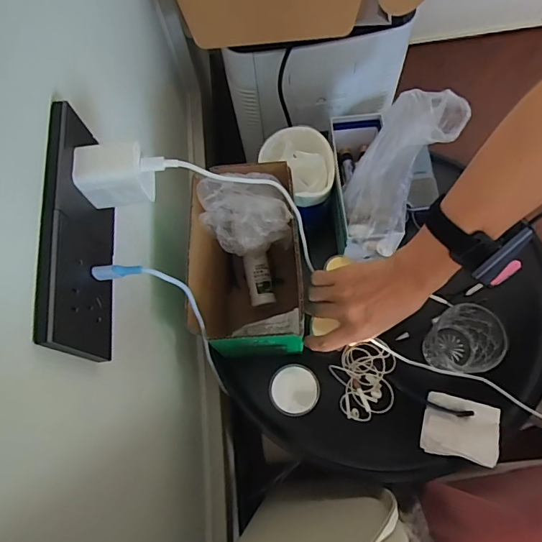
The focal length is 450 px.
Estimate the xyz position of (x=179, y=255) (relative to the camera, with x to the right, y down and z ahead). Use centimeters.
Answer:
(-13.0, -2.2, 63.4)

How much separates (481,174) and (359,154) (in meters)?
0.35

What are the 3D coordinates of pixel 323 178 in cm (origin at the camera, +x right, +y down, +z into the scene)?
(7.4, -13.0, 63.0)

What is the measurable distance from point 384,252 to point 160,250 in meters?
0.30

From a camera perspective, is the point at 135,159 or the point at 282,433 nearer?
the point at 135,159

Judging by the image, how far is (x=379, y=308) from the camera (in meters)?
0.47

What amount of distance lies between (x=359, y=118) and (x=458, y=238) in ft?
1.07

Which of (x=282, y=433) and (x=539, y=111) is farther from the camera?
(x=282, y=433)

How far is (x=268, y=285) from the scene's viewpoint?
64.2 centimetres

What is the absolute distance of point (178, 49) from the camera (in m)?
0.77

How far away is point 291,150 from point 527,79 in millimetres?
1147

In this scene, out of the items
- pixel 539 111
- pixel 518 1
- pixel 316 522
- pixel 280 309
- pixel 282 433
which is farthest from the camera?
pixel 518 1

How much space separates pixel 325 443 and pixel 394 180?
34.9cm

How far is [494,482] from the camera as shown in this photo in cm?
59.5

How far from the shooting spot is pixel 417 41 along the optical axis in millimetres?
1388

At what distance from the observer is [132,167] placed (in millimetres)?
316

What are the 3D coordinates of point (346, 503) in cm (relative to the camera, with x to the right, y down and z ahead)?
(9.5, 29.1, 55.9)

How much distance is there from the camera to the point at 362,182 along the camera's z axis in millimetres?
606

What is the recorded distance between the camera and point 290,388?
0.58 meters

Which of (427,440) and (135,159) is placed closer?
(135,159)

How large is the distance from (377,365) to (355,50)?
45.5 cm

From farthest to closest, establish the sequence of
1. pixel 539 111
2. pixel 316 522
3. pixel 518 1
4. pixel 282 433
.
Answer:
pixel 518 1
pixel 282 433
pixel 316 522
pixel 539 111

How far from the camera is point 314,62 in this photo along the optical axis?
664 mm
